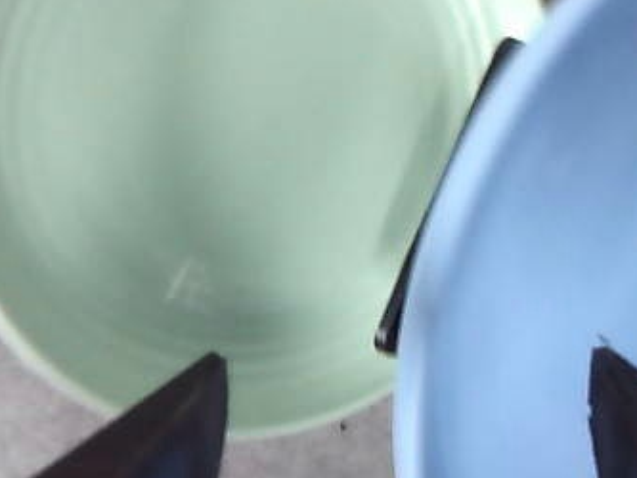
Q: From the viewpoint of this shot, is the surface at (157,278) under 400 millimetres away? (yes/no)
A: yes
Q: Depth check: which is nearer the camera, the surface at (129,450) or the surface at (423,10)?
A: It's the surface at (129,450).
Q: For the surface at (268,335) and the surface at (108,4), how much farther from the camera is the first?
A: The gap is 39 millimetres.
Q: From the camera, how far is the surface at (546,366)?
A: The camera is 185 millimetres from the surface at (546,366).
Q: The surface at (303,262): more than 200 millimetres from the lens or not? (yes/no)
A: yes
